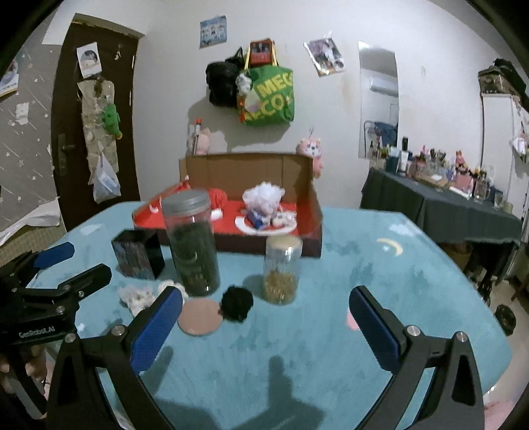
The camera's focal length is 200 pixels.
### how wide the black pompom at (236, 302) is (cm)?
Something like 3.4 centimeters.

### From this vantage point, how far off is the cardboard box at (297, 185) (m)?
About 0.524 meters from the camera.

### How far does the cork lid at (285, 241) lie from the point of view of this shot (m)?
About 0.220 meters.

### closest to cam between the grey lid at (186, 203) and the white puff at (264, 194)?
The grey lid is closest.

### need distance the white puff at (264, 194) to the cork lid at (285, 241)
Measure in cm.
It's about 24.5 centimeters.

